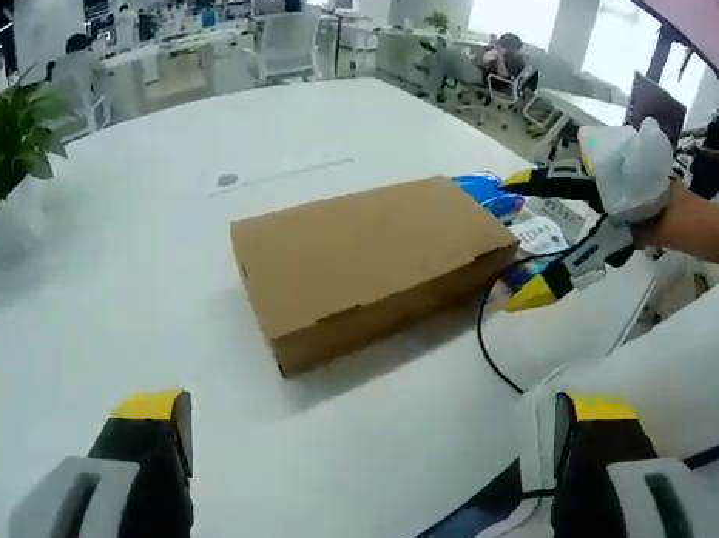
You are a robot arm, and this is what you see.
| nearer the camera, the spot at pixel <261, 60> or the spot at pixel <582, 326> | the spot at pixel <582, 326> |
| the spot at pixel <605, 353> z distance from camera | 35.4cm |
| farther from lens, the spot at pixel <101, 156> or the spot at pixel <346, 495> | the spot at pixel <101, 156> |
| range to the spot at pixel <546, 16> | 290.7cm |
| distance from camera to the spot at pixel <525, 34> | 329.0cm |
